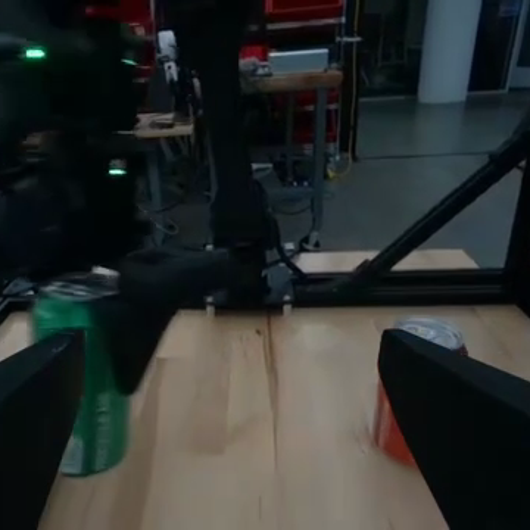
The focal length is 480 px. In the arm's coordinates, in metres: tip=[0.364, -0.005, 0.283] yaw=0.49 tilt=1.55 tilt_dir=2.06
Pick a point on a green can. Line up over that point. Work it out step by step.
Green can: at (97, 442)
Spot straight below the gripper: below the image
Error right in the image: about -0.080 m
Error up in the image: about 0.139 m
Image right, in the arm's axes = (cos(yaw), sin(yaw)) = (cos(0.49), sin(0.49)) = (0.882, 0.471)
Image up, in the arm's axes = (-sin(yaw), cos(yaw)) = (-0.471, 0.882)
Move = error right * image right + error up * image up = -0.080 * (0.882, 0.471) + 0.139 * (-0.471, 0.882) = (-0.136, 0.085) m
Goal = tip + move = (0.364, -0.005) + (-0.136, 0.085) = (0.228, 0.080) m
Distance to move = sqrt((-0.136)^2 + 0.085^2) = 0.160 m
Lined up already (within 0.02 m)? 0.160 >= 0.02, so no
